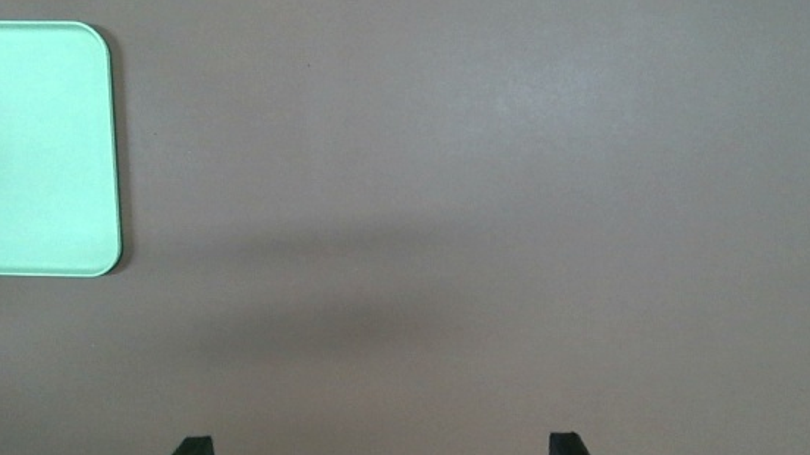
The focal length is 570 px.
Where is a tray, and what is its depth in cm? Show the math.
Position in the image: (33, 203)
Endpoints: (33, 22), (33, 273)
Span in the image = 273 - 22 = 251 px
Actual span: about 26.7 cm
Depth = focal length * actual span / span in the image = 570 * 26.7 / 251 = 60.6 cm
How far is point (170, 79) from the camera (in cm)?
58.6
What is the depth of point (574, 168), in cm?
57.9
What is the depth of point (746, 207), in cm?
57.7
